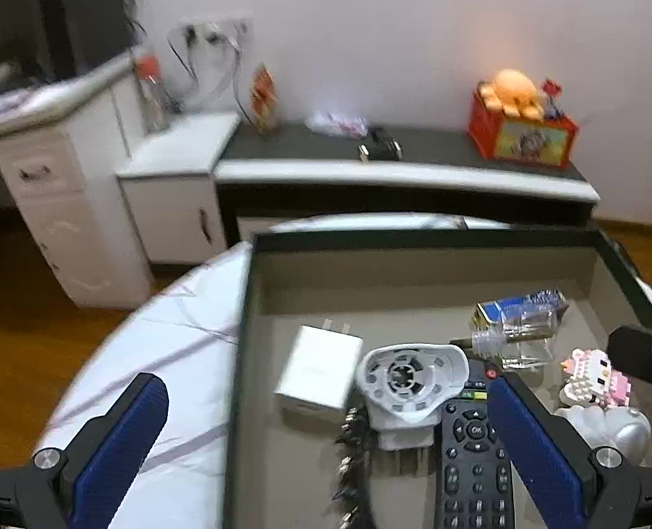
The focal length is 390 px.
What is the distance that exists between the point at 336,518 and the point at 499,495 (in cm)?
8.7

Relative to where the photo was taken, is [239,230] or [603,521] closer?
[603,521]

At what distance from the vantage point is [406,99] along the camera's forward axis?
47.58 inches

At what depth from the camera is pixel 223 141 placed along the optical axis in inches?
43.22

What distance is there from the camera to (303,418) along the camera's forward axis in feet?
0.70

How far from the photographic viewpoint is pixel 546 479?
68 mm

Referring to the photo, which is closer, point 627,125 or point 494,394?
point 494,394

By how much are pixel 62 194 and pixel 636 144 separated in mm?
2107

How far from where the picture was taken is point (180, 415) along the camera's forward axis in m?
0.21

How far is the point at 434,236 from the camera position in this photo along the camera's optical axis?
0.860ft

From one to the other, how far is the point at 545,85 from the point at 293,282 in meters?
1.31

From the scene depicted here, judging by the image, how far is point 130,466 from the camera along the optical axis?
79mm

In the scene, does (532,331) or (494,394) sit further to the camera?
(532,331)

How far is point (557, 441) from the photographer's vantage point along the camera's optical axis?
7.0cm

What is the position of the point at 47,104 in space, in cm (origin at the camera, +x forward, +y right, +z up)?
(68.2, -65.9, 38.0)

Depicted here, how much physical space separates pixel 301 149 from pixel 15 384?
3.993 ft

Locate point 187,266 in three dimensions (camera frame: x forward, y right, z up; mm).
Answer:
(1243, -465, -5)

